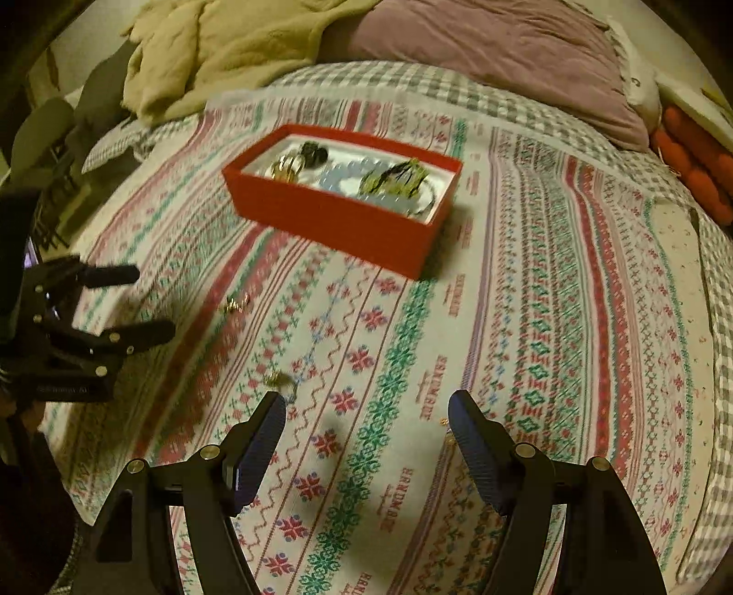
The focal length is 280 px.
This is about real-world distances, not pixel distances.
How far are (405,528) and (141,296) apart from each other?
27.9 cm

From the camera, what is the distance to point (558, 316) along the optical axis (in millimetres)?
181

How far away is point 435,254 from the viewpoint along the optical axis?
21.6 centimetres

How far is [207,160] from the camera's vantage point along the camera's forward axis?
28.8 centimetres

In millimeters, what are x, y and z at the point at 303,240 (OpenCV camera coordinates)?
(-52, -66, 221)

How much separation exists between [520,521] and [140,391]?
9.29 inches

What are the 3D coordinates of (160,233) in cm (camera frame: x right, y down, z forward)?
(-22.3, -9.6, 23.3)

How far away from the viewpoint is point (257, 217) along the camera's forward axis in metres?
0.225

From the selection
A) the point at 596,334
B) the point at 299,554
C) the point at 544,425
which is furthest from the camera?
the point at 596,334

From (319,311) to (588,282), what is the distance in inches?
9.24

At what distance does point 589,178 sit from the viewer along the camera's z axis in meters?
0.260

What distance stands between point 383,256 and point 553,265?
0.152 meters

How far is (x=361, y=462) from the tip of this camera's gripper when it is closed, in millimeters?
47

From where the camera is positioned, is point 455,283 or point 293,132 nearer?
point 455,283

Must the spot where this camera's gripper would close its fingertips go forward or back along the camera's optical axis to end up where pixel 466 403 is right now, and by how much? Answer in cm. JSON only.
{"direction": "back", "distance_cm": 3.0}

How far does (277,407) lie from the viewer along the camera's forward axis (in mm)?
108

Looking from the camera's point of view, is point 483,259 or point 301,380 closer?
point 301,380

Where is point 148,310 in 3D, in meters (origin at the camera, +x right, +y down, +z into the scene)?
(-0.191, -0.010, 0.192)

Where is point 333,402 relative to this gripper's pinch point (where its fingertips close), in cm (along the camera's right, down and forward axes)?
(-2.1, 1.2, 3.6)

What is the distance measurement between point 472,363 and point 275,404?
0.121m

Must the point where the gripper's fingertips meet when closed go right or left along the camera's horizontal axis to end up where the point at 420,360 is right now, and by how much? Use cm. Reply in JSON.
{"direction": "right", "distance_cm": 3.2}

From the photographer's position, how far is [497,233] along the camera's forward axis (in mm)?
221

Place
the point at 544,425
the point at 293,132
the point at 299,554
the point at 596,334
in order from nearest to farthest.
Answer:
the point at 299,554
the point at 544,425
the point at 596,334
the point at 293,132

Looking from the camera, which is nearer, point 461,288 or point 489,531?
point 489,531

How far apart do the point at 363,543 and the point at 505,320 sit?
0.561ft

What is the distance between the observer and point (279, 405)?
11.0cm

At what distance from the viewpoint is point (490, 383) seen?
0.162 meters
